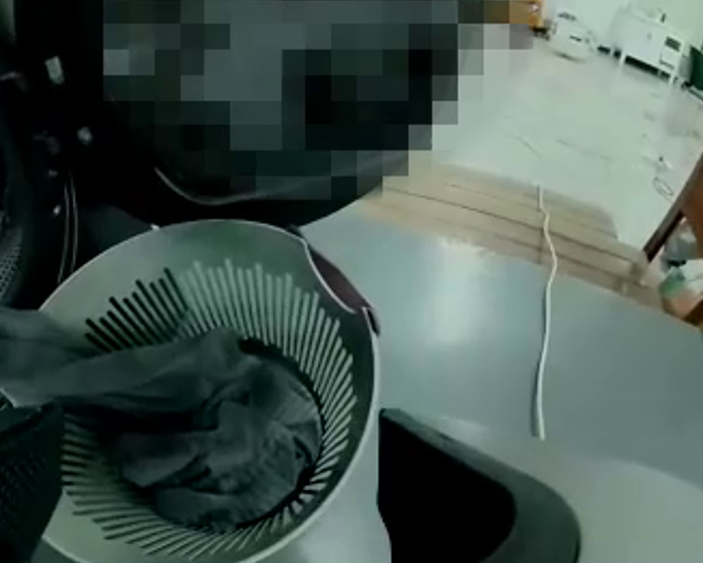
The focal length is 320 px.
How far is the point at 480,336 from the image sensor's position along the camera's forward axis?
62.6cm

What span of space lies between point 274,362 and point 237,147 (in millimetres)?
348

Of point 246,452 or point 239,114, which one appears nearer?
point 239,114

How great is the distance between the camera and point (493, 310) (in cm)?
66.7

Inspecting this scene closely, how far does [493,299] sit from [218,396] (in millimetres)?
557

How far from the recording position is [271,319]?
1.460 ft

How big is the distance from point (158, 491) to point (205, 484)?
0.208 feet

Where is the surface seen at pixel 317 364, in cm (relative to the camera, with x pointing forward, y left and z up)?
(43.1, 4.2, -11.0)

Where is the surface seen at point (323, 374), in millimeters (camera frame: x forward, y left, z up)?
(422, 32, -121)

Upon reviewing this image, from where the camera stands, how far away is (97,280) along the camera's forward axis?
28.7cm

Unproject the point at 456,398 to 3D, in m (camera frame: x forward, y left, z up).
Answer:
(0.544, -0.177, -0.186)

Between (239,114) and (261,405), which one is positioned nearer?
(239,114)

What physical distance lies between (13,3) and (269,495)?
55.9 cm

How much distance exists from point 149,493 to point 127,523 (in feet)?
0.24

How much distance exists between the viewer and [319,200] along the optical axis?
1.381ft

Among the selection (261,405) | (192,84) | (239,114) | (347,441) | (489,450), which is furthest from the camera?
(489,450)

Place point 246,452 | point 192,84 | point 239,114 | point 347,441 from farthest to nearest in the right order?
point 246,452, point 347,441, point 239,114, point 192,84

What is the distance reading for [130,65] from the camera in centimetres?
16.5

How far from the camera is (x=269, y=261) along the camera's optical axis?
36.1 cm

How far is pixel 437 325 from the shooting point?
0.63 m

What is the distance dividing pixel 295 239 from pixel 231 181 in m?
0.09

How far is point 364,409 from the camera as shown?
250 mm

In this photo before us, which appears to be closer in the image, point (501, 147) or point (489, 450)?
point (489, 450)
